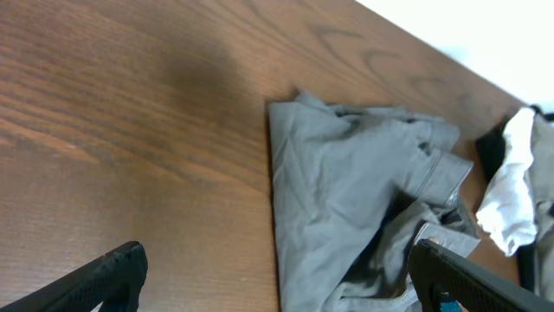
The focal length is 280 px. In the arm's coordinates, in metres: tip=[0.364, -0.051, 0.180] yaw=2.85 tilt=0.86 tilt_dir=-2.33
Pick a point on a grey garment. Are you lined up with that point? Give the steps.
Grey garment: pixel (358, 156)
Spot straight below the gripper: (179, 244)
Gap right in the image ≈ 0.177 m
Gap up in the image ≈ 0.098 m
Image right, in the arm's axes = (cos(yaw), sin(yaw)) = (cos(2.85), sin(2.85)) = (-0.958, 0.287)
Image up, in the arm's axes = (-sin(yaw), cos(yaw)) = (-0.287, -0.958)
Move = gap right × image right + gap up × image up = 0.177 × (-0.958, 0.287) + 0.098 × (-0.287, -0.958) = (-0.198, -0.043) m
New position = tip + move = (0.364, -0.051) + (-0.198, -0.043) = (0.166, -0.094) m
Distance to move = √((-0.198)² + (-0.043)²) = 0.203 m
Lined up (within 0.02 m)? 0.203 ≥ 0.02, so no
